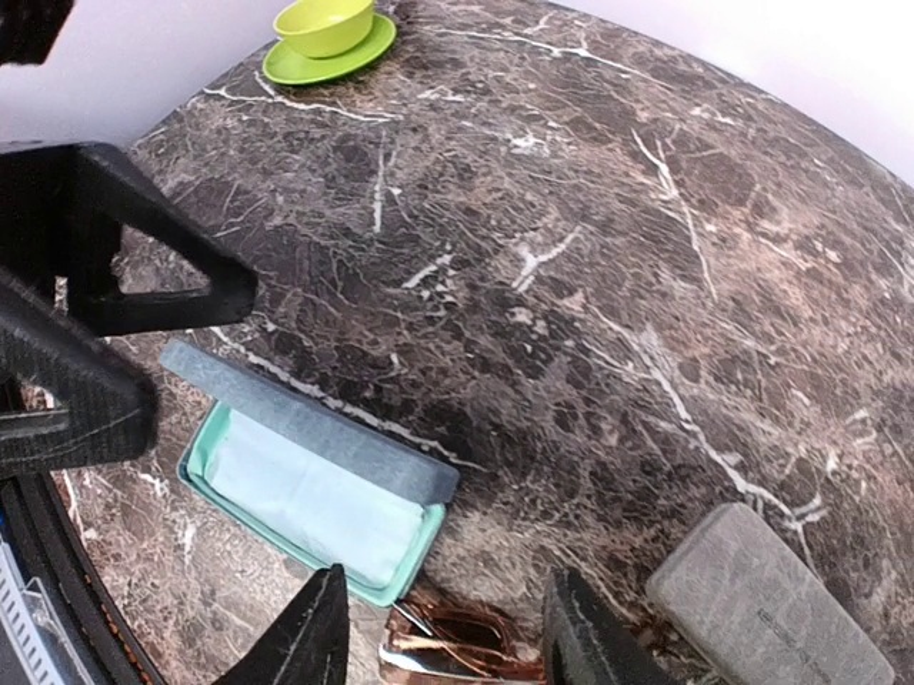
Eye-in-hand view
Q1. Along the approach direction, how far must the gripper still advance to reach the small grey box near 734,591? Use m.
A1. Approx. 0.054 m

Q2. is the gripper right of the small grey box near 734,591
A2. Nope

